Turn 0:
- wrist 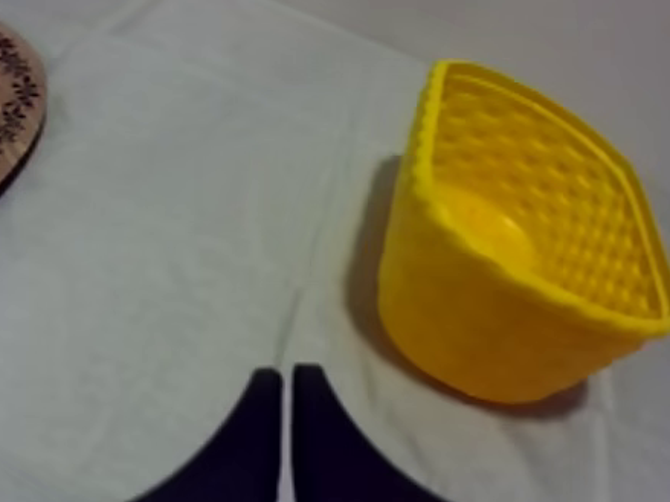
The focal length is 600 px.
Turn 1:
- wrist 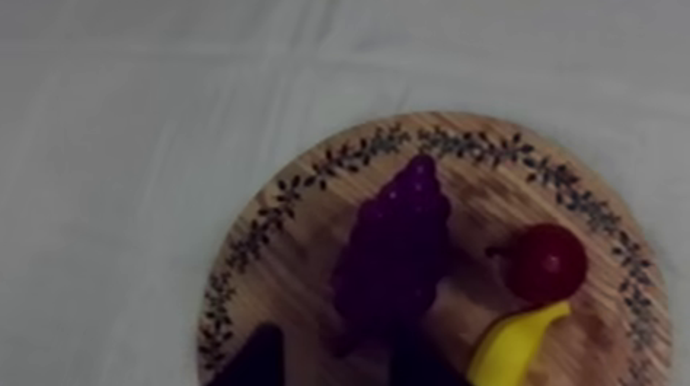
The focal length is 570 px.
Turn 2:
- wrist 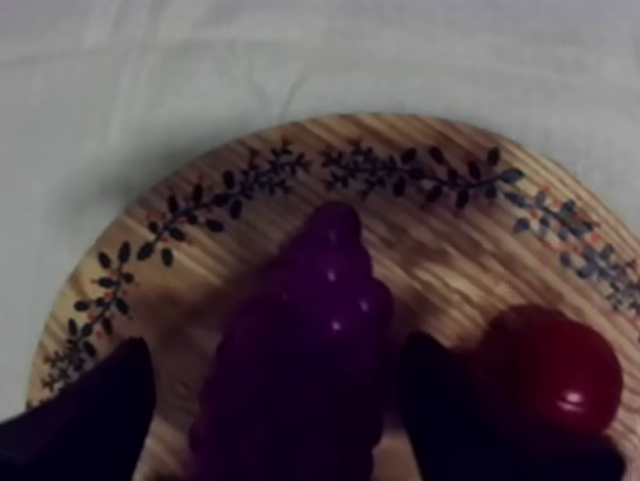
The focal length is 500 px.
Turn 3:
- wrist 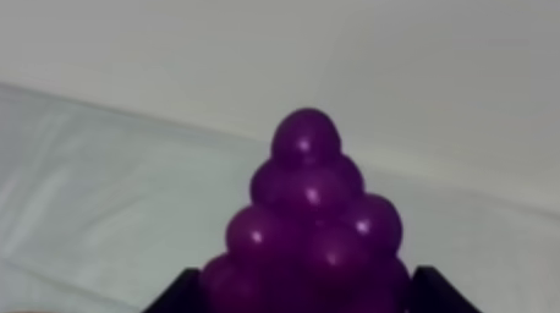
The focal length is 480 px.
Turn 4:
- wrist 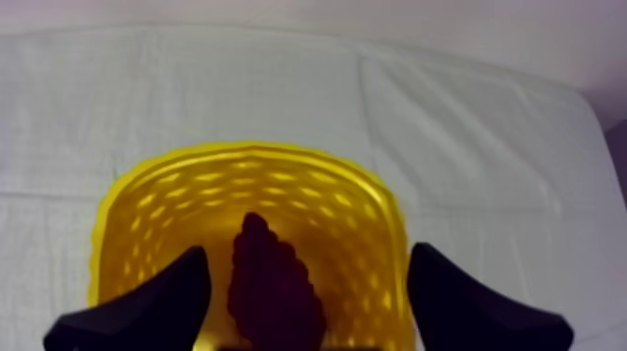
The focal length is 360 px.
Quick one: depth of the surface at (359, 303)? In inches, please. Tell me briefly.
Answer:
Looks like 9.7 inches.
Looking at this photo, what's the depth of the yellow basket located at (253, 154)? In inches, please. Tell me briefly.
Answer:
That's 8.4 inches.
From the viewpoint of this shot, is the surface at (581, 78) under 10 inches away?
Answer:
nope
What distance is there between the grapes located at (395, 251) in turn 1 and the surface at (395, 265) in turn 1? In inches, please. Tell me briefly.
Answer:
~0.3 inches
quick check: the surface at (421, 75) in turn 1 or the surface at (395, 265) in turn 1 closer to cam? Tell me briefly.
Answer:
I'd say the surface at (395, 265) in turn 1.
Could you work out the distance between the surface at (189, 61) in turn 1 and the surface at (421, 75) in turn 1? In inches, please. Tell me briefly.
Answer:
roughly 7.2 inches
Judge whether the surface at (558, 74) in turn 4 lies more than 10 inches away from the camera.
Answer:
yep
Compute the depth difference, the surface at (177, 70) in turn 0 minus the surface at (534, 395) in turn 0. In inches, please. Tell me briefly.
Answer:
Around 5.2 inches deeper.
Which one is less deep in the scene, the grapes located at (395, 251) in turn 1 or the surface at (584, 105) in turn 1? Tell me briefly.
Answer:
Should be the grapes located at (395, 251) in turn 1.
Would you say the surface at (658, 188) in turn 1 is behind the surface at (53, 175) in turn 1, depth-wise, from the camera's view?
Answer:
nope
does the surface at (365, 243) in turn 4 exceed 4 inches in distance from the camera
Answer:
yep
